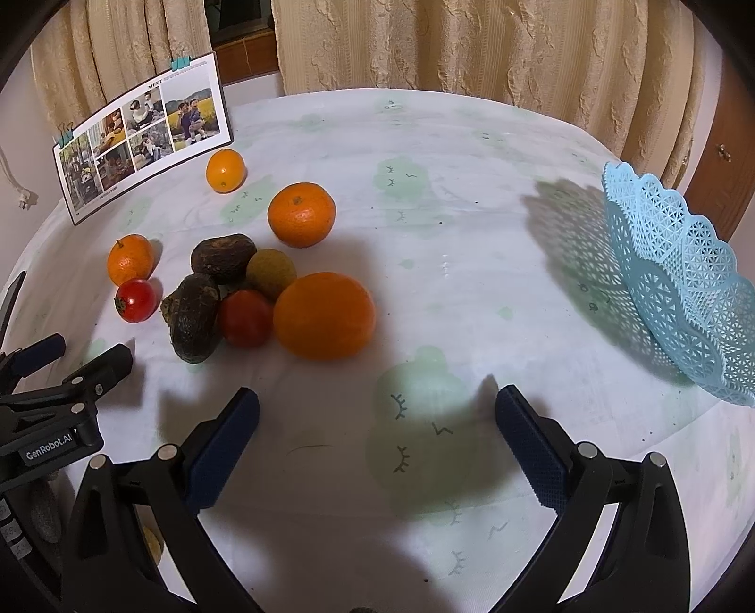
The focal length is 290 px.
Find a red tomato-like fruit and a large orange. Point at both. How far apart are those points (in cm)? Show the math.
Red tomato-like fruit: at (245, 316), depth: about 11.8 cm
Large orange: at (323, 316), depth: about 10.6 cm
Gap across the image: about 3.8 cm
Depth gap = 11.8 - 10.6 = 1.2 cm
Total distance = sqrt(gap across the image^2 + depth gap^2) = sqrt(3.8^2 + 1.2^2) = 4.0 cm
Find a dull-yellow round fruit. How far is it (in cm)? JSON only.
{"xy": [271, 271], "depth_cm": 13.4}
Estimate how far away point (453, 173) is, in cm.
22.0
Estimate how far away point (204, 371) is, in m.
0.122
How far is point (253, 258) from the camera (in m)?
0.137
